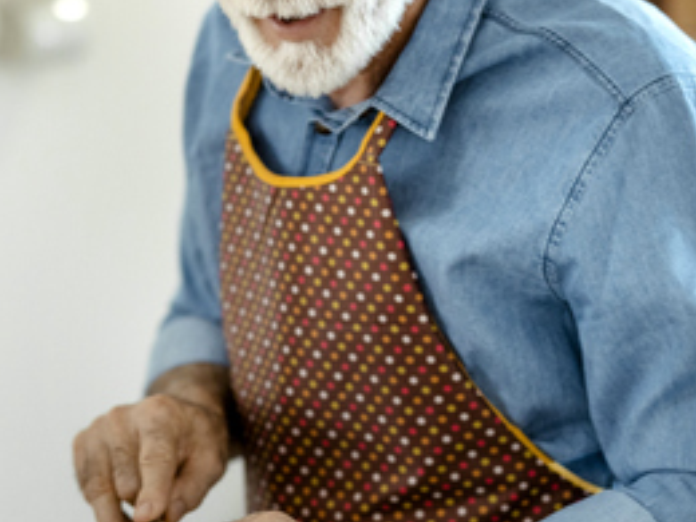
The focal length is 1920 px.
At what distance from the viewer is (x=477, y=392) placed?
135 centimetres

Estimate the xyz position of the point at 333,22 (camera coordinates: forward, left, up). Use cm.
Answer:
(134, 1, 17)

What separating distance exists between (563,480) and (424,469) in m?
0.10

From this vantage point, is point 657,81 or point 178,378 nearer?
point 657,81

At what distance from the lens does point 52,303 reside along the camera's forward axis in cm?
259

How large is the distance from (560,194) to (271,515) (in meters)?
0.30

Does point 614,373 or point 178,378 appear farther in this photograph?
point 178,378

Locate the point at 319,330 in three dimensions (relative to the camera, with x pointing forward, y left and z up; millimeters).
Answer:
(1410, 21, -51)

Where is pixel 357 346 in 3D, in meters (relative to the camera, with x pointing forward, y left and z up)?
(1.39, -0.01, -0.06)

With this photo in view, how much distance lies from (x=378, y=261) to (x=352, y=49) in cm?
15

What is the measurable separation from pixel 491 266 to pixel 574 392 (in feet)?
0.36

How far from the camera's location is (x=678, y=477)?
1215 mm

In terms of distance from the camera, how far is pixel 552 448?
1373mm

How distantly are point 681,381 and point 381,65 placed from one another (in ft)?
1.16

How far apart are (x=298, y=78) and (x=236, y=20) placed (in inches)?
2.4

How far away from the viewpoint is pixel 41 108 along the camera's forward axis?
8.33 feet

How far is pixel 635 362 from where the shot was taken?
1.25 m

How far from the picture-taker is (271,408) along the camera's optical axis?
146 centimetres

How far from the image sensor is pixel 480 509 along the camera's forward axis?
1.36 m

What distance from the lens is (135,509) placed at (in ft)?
4.26
